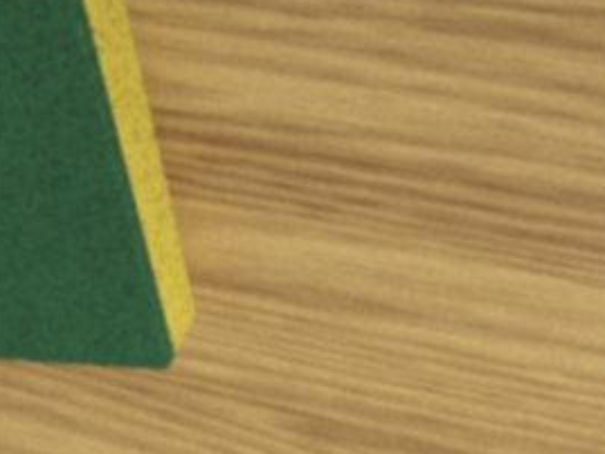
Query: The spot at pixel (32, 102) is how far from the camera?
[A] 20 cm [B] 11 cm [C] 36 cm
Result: [A]
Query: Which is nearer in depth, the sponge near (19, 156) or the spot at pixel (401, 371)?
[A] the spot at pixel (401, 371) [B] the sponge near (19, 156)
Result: [B]
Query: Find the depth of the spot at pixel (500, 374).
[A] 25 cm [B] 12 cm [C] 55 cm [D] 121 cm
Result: [A]
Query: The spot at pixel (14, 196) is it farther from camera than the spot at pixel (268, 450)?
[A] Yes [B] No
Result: [B]
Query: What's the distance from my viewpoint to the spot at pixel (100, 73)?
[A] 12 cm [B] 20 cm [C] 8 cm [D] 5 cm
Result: [B]
